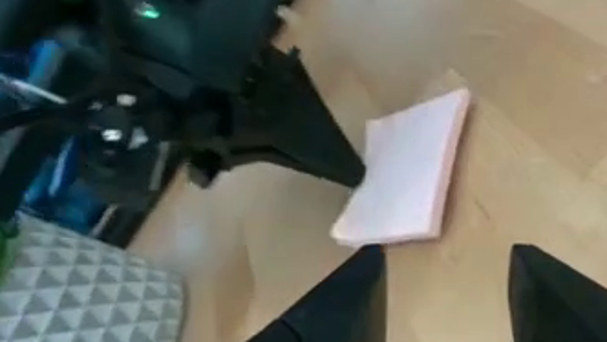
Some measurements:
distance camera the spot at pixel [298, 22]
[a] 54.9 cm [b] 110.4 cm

a

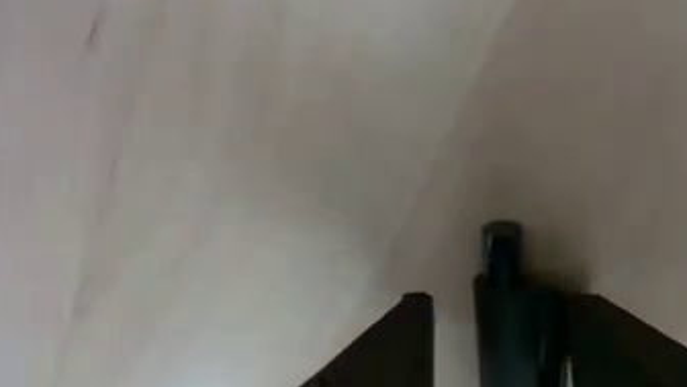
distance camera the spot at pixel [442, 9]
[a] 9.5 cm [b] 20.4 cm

a

